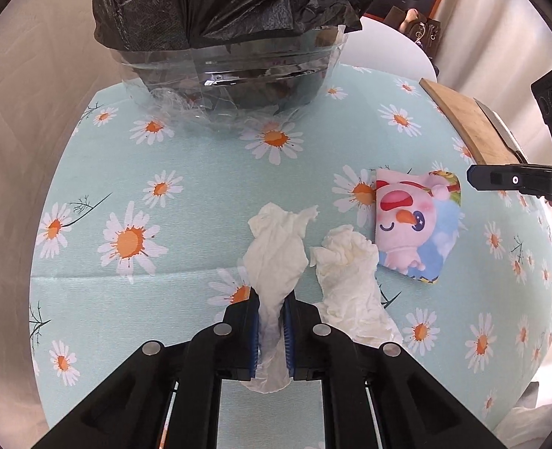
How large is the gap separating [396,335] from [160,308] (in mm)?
164

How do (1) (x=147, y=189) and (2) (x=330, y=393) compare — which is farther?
(1) (x=147, y=189)

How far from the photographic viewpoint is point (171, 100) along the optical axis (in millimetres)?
146

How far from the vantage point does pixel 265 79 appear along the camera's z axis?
141 millimetres

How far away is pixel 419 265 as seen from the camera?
0.149 metres

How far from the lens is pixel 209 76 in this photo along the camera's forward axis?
0.414 ft

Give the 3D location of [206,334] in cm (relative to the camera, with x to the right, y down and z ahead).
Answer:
(-2.4, 3.9, 7.2)

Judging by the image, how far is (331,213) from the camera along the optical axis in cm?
18.2

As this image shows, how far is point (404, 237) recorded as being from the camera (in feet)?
0.501

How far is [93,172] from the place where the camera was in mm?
180

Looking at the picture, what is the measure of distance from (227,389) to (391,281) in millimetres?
144

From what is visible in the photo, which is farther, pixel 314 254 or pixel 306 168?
pixel 306 168

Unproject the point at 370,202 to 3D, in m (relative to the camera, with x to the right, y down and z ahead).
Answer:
(0.083, -0.020, 0.190)

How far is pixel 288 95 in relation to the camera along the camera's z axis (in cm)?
16.9

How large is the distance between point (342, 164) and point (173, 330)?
0.197 metres

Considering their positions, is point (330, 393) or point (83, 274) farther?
point (83, 274)

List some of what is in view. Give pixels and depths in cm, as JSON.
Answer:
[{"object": "wad", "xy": [345, 269], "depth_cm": 14.0}, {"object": "wrapper", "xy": [416, 224], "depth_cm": 15.0}, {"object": "tissue", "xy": [274, 254], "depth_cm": 11.3}]

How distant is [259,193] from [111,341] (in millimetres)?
167
